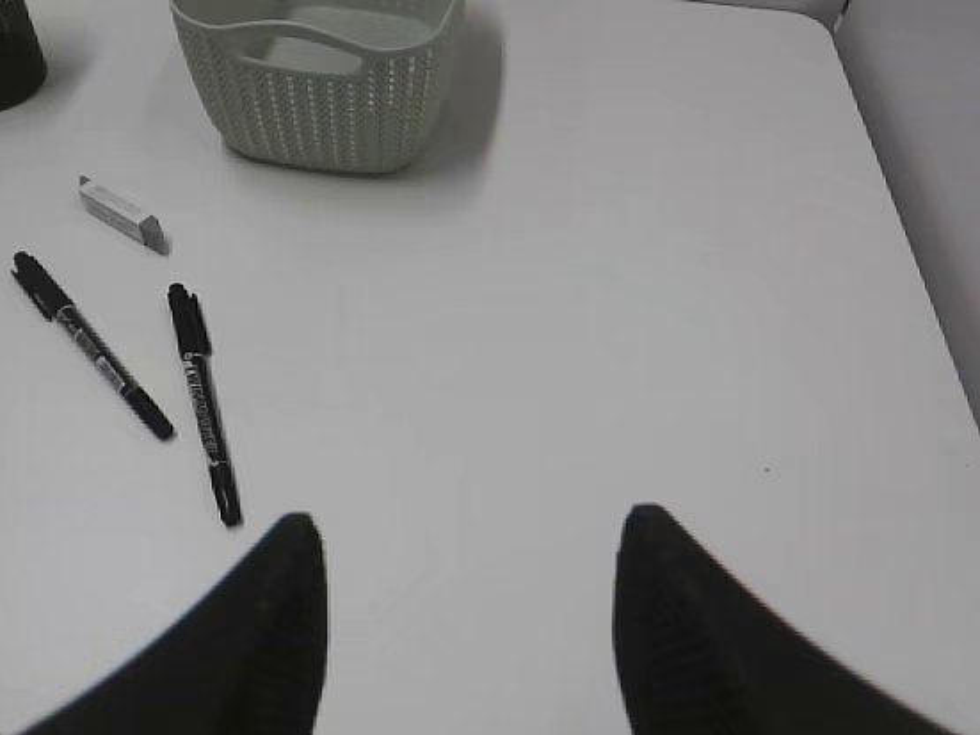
From the jaws, how far left or right is the basket located at (310, 84)? (in cm) Leave out the unit. Count right as positive. -7.8
How far ahead, along the approach direction, is the basket located at (310, 84) from the gripper fingers? (in cm) Leave out the unit. 37.7
Up or down, and how much, to bring the fingers in line with the basket located at (310, 84) in the wrist camera picture? (in cm) Leave out the unit. Positive means down. -3.2
